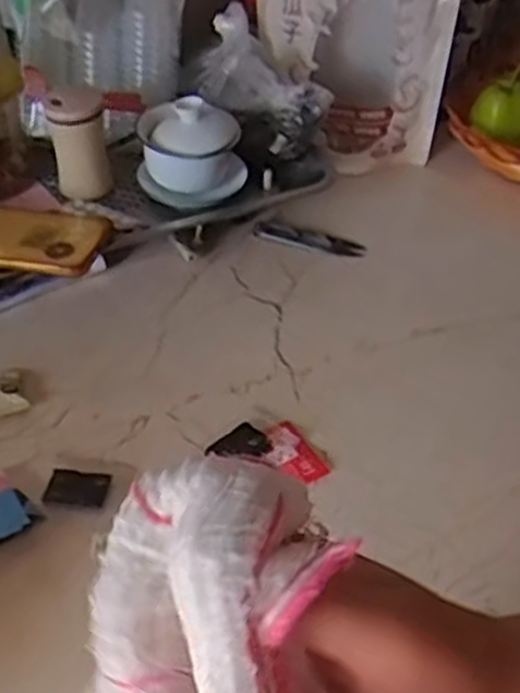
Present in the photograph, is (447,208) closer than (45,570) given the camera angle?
No

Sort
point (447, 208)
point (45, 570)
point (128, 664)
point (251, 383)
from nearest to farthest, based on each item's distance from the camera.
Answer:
point (128, 664) < point (45, 570) < point (251, 383) < point (447, 208)

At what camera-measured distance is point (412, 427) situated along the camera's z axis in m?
0.588

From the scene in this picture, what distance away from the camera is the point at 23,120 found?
0.781 m

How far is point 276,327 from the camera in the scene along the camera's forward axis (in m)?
0.692

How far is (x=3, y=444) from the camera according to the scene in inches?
23.12

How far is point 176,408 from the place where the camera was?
62.0 centimetres

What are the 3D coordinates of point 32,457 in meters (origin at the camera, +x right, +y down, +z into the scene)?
(-0.166, 0.081, 0.581)

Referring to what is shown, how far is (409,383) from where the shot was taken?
2.039ft

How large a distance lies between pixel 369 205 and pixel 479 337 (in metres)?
0.213

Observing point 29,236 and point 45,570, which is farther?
point 29,236

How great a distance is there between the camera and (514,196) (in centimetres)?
84.8

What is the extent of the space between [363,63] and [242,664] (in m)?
0.730

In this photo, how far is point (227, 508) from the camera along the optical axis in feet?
0.693

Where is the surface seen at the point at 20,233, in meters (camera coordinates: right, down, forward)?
(-0.194, -0.090, 0.659)

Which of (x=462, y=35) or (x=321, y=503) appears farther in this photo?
(x=462, y=35)

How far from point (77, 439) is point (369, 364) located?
0.765 ft

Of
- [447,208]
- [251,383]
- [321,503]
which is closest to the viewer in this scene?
[321,503]

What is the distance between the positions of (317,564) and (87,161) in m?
0.596

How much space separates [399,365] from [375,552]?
0.554ft

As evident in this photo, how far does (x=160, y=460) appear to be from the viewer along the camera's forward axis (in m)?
0.578

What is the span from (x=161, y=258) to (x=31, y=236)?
135 mm

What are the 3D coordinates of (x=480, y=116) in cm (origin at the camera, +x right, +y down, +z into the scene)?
(21.3, -22.2, 83.5)
